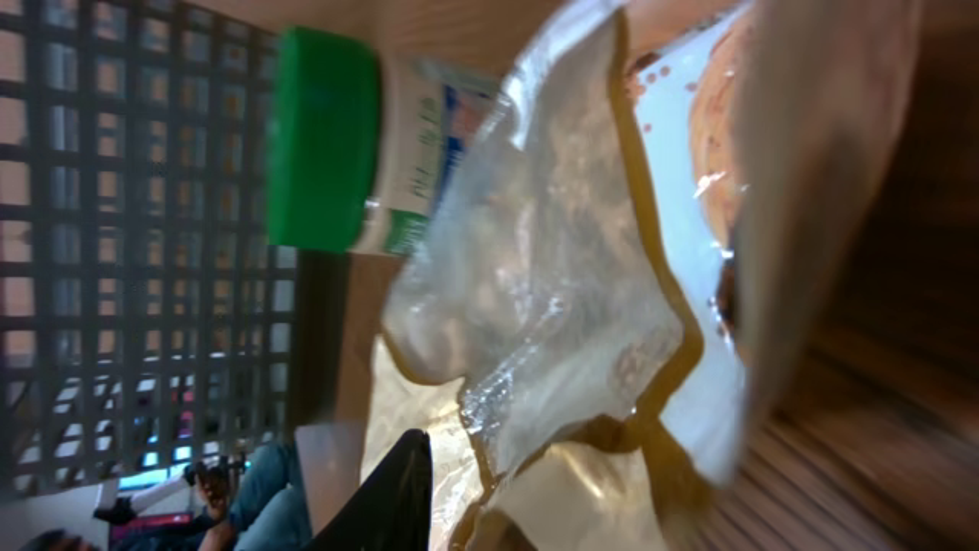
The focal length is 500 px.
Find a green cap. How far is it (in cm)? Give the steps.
Pixel: (325, 136)
Edge pixels: (311, 249), (336, 36)
Span in pixels = √((336 - 311)² + (249 - 36)²) = 214 px
True span ≈ 7.0 cm
Distance = focal length · true span / span in pixels = 500 · 7.0 / 214 = 16.4 cm
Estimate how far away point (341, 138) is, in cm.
15.5
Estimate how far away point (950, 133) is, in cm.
7.8
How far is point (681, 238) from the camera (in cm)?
10.1
